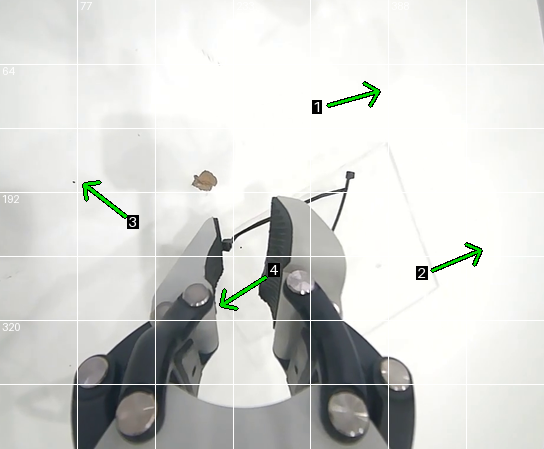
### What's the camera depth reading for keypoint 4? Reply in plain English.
Somewhere near 7.0 in.

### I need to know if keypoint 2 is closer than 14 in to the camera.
yes

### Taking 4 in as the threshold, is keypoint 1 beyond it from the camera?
yes

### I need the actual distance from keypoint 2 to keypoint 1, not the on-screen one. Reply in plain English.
Just about 7.1 in.

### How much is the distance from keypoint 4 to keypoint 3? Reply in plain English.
About 4.1 in.

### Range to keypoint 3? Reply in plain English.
Close to 5.5 in.

